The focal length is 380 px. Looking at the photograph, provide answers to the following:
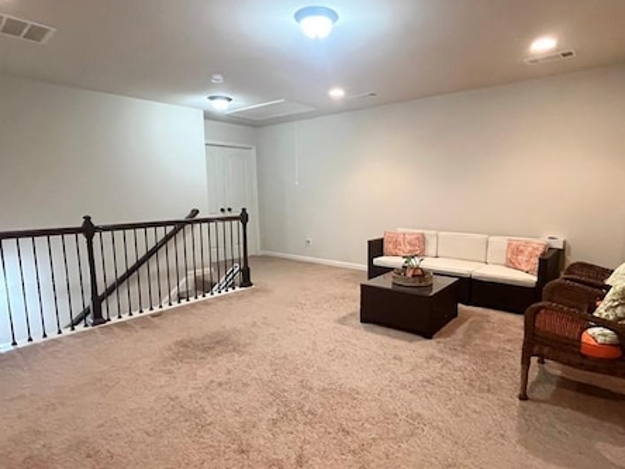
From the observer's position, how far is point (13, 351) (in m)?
3.30

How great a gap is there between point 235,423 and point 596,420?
210cm

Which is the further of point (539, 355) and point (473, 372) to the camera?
point (473, 372)

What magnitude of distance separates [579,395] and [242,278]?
404 cm

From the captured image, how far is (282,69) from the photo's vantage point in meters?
4.10

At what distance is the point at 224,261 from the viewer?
6.87 metres

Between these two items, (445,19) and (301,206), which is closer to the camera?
(445,19)

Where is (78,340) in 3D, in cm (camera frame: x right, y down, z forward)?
(-207, 95, 353)

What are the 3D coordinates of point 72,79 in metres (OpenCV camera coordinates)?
(-2.74, -1.78, 4.66)

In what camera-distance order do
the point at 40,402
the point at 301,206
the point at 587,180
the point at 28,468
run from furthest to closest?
the point at 301,206 → the point at 587,180 → the point at 40,402 → the point at 28,468

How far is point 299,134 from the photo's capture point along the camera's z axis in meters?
7.02

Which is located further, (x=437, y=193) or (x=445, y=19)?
(x=437, y=193)

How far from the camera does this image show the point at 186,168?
6218 mm

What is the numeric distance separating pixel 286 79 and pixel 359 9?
72.8 inches

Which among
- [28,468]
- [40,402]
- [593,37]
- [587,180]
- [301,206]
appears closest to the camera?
[28,468]

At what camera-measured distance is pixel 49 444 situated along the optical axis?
2106 mm

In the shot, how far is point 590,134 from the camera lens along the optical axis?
405 centimetres

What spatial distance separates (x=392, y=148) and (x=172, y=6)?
3.74 metres

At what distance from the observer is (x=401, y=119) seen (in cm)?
561

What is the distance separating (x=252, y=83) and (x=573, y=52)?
3398mm

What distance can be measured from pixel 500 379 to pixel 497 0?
8.58 feet

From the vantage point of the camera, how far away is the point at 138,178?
5696 millimetres

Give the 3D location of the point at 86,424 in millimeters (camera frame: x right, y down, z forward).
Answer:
(-1295, 1101, 2268)
